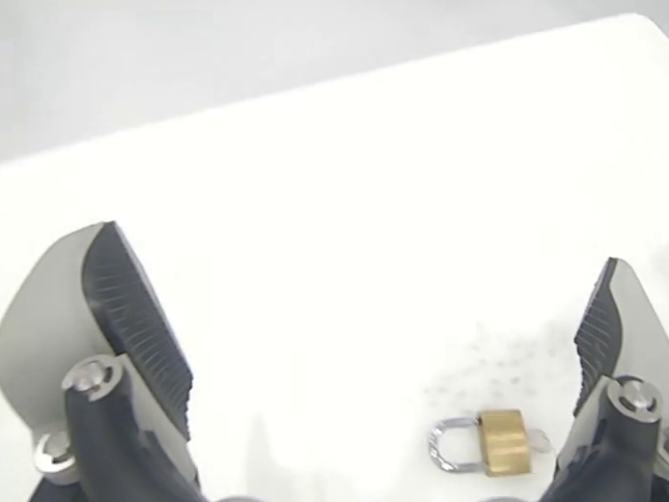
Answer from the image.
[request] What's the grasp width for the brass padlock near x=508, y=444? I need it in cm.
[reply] 4.4
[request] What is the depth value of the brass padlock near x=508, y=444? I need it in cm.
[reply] 33.2
